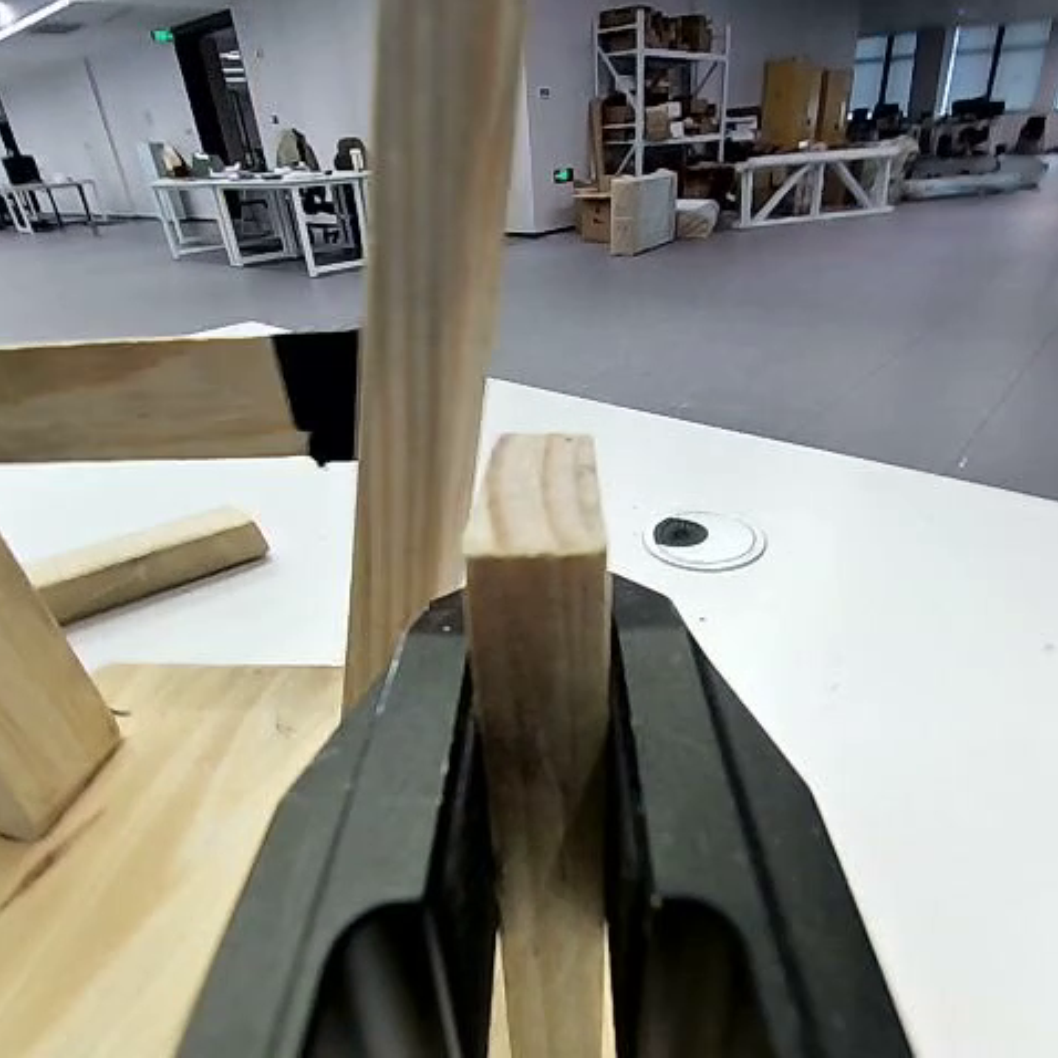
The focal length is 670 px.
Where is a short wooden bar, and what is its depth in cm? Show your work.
Position in the image: (536, 638)
Edge pixels: (483, 745), (605, 745)
Size in the image = 605 - 483 = 122 px
Actual size: about 1.2 cm
Distance = focal length * actual size / size in the image = 670 * 1.2 / 122 = 6.6 cm
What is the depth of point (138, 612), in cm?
28.7
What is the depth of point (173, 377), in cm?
13.7
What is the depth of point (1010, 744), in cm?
20.7
